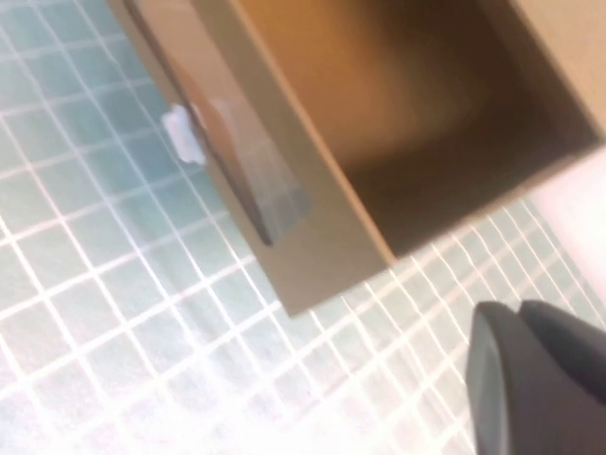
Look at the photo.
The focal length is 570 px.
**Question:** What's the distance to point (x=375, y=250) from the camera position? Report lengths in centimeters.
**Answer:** Its depth is about 26.7 cm.

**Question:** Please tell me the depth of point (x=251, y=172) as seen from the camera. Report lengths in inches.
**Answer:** Looks like 13.6 in.

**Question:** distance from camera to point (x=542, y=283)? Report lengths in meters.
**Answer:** Close to 0.730 m.

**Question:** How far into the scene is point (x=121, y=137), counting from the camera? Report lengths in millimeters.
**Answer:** Close to 506 mm.

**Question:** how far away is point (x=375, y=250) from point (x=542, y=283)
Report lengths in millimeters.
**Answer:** Estimated: 542 mm.

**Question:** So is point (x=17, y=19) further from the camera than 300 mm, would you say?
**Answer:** Yes.

